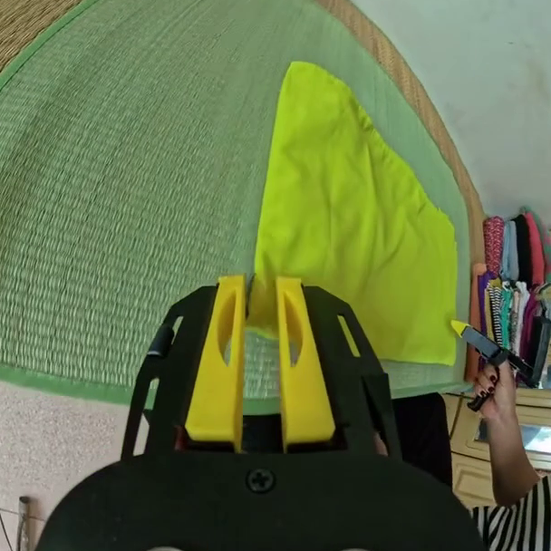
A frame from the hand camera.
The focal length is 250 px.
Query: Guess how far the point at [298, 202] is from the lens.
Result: 34.6 centimetres
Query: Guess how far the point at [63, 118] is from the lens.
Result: 17.5 centimetres
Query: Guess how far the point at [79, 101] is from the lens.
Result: 18.4 centimetres
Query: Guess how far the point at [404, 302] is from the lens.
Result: 53.6 centimetres
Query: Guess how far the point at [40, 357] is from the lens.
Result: 15.4 centimetres
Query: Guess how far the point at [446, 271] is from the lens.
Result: 74.6 centimetres
